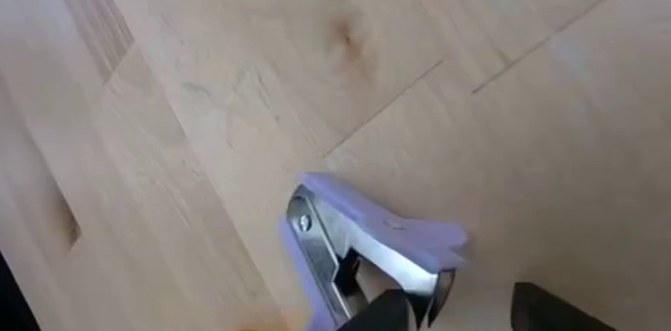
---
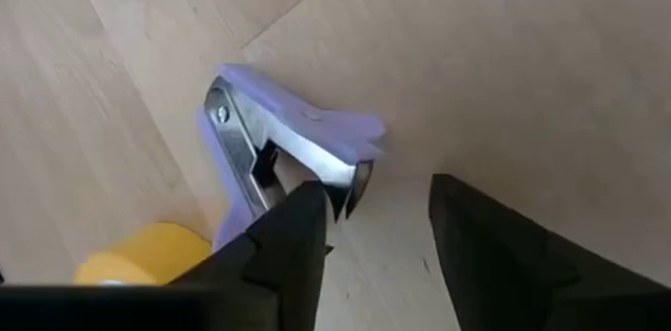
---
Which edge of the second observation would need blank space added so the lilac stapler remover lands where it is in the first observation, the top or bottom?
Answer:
Top
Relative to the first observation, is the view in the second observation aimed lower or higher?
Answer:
Lower
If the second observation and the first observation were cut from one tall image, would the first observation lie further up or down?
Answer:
Up
